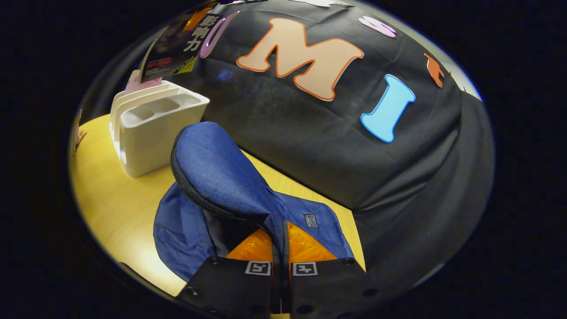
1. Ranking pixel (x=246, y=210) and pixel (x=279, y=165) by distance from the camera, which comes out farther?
pixel (x=279, y=165)
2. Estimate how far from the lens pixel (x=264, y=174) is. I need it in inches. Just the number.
18.1
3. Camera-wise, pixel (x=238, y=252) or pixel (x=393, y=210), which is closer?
pixel (x=238, y=252)
